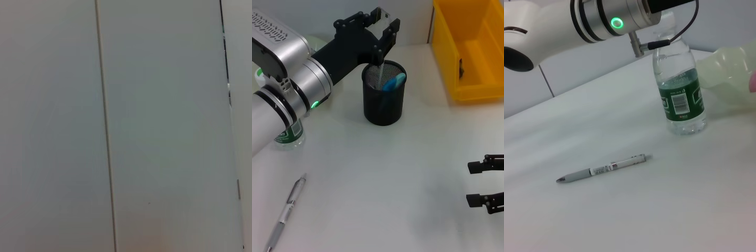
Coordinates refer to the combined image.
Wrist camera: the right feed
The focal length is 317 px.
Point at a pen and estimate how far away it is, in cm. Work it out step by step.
Position in the image: (602, 169)
Endpoints: (556, 181), (651, 155)
Span in pixels = √((651 − 556)² + (181 − 155)²) = 98 px
True span ≈ 14.9 cm
Depth = focal length × true span / span in pixels = 317 × 14.9 / 98 = 48.2 cm
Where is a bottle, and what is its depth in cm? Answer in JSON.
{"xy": [678, 89], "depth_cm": 45.0}
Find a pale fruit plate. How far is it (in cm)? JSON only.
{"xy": [733, 70], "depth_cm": 60.2}
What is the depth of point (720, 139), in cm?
45.5
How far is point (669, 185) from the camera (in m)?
0.400
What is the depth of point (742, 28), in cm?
68.9
